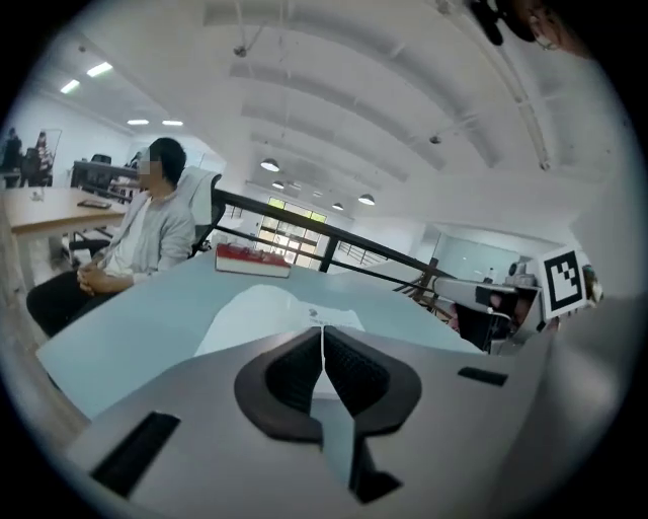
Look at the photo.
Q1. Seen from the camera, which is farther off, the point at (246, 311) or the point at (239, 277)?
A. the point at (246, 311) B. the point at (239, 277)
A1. B

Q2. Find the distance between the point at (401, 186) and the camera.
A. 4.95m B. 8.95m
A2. A

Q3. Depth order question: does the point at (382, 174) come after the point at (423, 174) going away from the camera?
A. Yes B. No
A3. A

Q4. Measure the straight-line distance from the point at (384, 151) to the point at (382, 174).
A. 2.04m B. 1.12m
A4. B

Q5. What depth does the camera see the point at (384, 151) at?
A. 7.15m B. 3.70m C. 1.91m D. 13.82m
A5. B

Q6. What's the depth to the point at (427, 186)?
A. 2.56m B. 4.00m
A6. B

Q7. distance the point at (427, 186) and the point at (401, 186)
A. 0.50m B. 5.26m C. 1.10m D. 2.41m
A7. C

